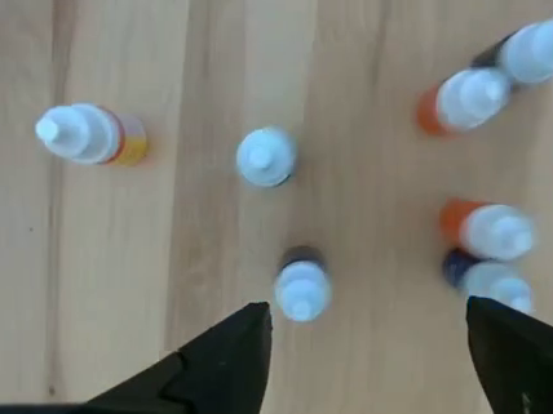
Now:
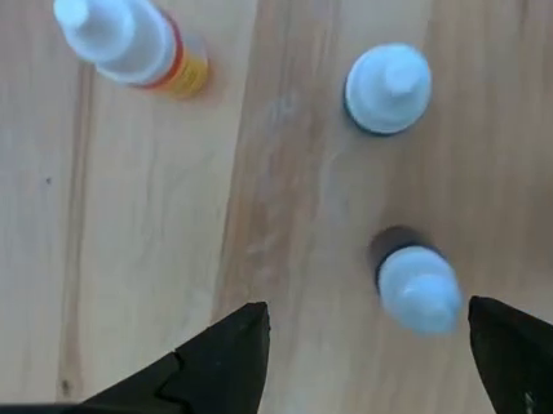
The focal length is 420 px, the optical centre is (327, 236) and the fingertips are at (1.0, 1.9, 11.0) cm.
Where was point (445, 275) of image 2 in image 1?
[323, 281]
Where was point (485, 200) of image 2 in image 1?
[361, 221]
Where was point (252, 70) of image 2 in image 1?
[181, 139]
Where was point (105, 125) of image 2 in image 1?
[74, 188]
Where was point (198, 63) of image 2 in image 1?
[138, 141]
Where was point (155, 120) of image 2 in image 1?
[112, 183]
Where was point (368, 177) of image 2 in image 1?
[273, 211]
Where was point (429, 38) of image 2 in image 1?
[307, 107]
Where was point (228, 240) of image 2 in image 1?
[173, 265]
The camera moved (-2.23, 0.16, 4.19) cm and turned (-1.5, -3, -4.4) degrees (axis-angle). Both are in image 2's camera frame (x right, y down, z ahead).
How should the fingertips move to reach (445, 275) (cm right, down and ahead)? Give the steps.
Same point in image 1: (323, 281)
Lens distortion: small
Corrected for the turn = (323, 281) rotated by (1.5, 3, 4.4) degrees = (342, 270)
Shift in x = 342 − 445 = -103 px
Pixels from centre = 342 − 327 = 15 px
Depth = (focal length × move right − pixels from centre × move ahead) ÷ shift = (420 × (-2.23) − 15 × 4.19) ÷ (-103) = (-936.6 − 62.85) ÷ (-103) = -999.45 ÷ (-103) = 9.7 cm
Right of the camera = (x − centre x) × depth ÷ focal length = (445 − 327) × 9.7 ÷ 420 = 2.7 cm
Down from the camera = (y − centre y) × depth ÷ focal length = (275 − 236) × 9.7 ÷ 420 = 0.9 cm
Offset = (right, down, depth) − fingertips = (2.7, 0.9, 9.7) − (1.0, 1.9, 11.0) = (1.7, -1.0, -1.3) cm
Would closing now pinch that exact spot? maybe
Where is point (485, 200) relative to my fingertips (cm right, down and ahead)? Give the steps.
Same point in image 1: (361, 221)
Lens distortion: small
Corrected for the turn = (361, 221) rotated by (1.5, 3, 4.4) degrees = (385, 213)
Shift in x = 385 − 485 = -100 px
Pixels from centre = 385 − 327 = 58 px
Depth = (focal length × move right − pixels from centre × move ahead) ÷ shift = (420 × (-2.23) − 58 × 4.19) ÷ (-100) = (-936.6 − 243.02) ÷ (-100) = -1179.62 ÷ (-100) = 11.8 cm
Right of the camera = (x − centre x) × depth ÷ focal length = (485 − 327) × 11.8 ÷ 420 = 4.4 cm
Down from the camera = (y − centre y) × depth ÷ focal length = (200 − 236) × 11.8 ÷ 420 = -1.0 cm
Offset = (right, down, depth) − fingertips = (4.4, -1.0, 11.8) − (1.0, 1.9, 11.0) = (3.4, -2.9, 0.8) cm
Would closing now pinch that exact spot? no
